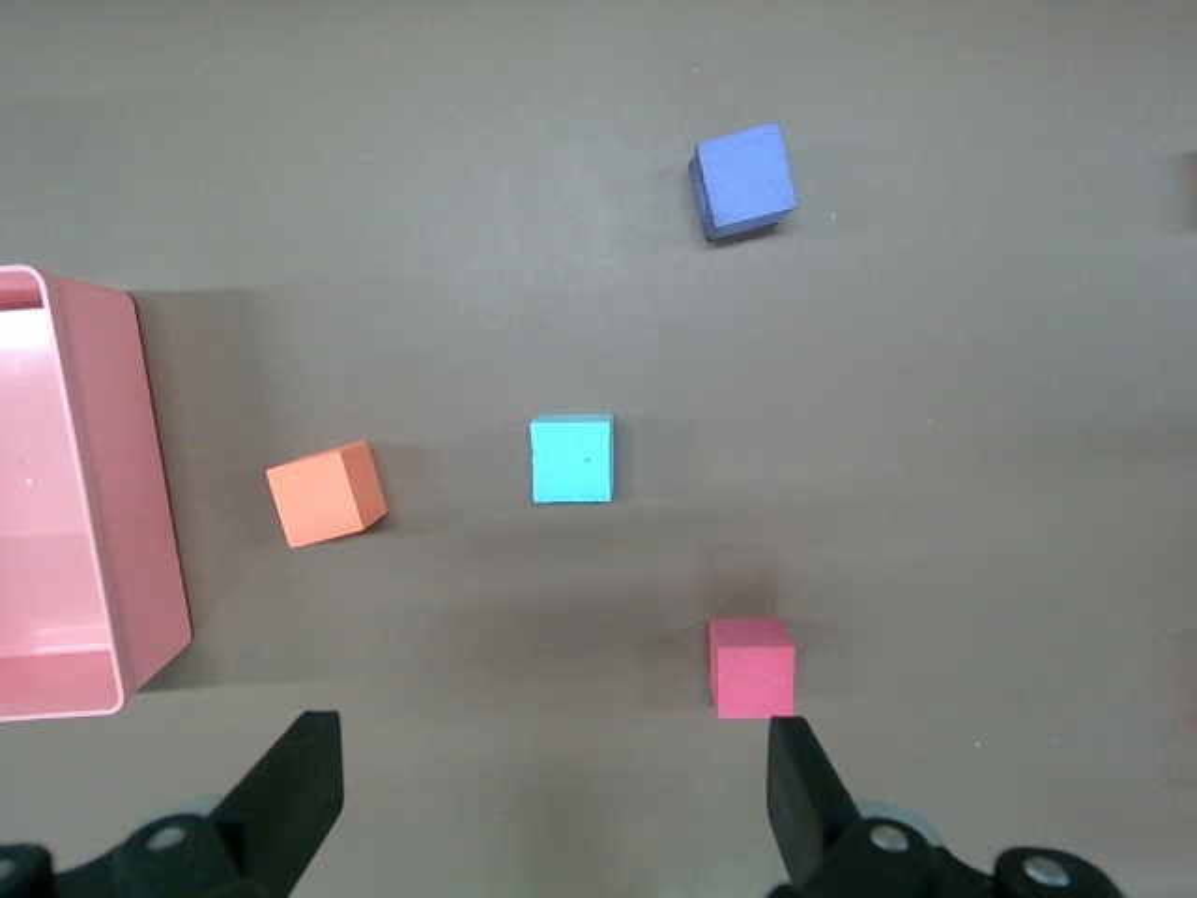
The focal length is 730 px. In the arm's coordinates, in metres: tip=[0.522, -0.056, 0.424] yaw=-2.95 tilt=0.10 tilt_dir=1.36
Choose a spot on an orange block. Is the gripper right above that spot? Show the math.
Orange block: pixel (324, 494)
Spot straight below the gripper: (610, 452)
Error right in the image ≈ -0.213 m
Error up in the image ≈ -0.028 m
Image right, in the arm's axes = (cos(yaw), sin(yaw)) = (cos(-2.95), sin(-2.95)) = (-0.982, -0.190)
Image up, in the arm's axes = (-sin(yaw), cos(yaw)) = (0.190, -0.982)
Move = error right × image right + error up × image up = -0.213 × (-0.982, -0.190) + (-0.028) × (0.190, -0.982) = (0.204, 0.068) m
Target = tip + move = (0.522, -0.056) + (0.204, 0.068) = (0.726, 0.012) m
Length of the move = √(0.204² + 0.068²) = 0.215 m
Lined up (within 0.02 m)? 0.215 ≥ 0.02, so no
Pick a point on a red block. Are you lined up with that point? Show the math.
Red block: pixel (752, 670)
Spot straight below the gripper: (610, 452)
Error right in the image ≈ 0.107 m
Error up in the image ≈ -0.170 m
Image right, in the arm's axes = (cos(yaw), sin(yaw)) = (cos(-2.95), sin(-2.95)) = (-0.982, -0.190)
Image up, in the arm's axes = (-sin(yaw), cos(yaw)) = (0.190, -0.982)
Move = error right × image right + error up × image up = 0.107 × (-0.982, -0.190) + (-0.170) × (0.190, -0.982) = (-0.137, 0.147) m
Target = tip + move = (0.522, -0.056) + (-0.137, 0.147) = (0.385, 0.091) m
Length of the move = √((-0.137)² + 0.147²) = 0.201 m
Lined up (within 0.02 m)? 0.201 ≥ 0.02, so no
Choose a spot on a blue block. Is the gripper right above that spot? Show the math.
Blue block: pixel (571, 459)
Spot straight below the gripper: (610, 452)
Error right in the image ≈ -0.028 m
Error up in the image ≈ -0.004 m
Image right, in the arm's axes = (cos(yaw), sin(yaw)) = (cos(-2.95), sin(-2.95)) = (-0.982, -0.190)
Image up, in the arm's axes = (-sin(yaw), cos(yaw)) = (0.190, -0.982)
Move = error right × image right + error up × image up = -0.028 × (-0.982, -0.190) + (-0.004) × (0.190, -0.982) = (0.027, 0.009) m
Target = tip + move = (0.522, -0.056) + (0.027, 0.009) = (0.549, -0.047) m
Length of the move = √(0.027² + 0.009²) = 0.028 m
Lined up (within 0.02 m)? 0.028 ≥ 0.02, so no
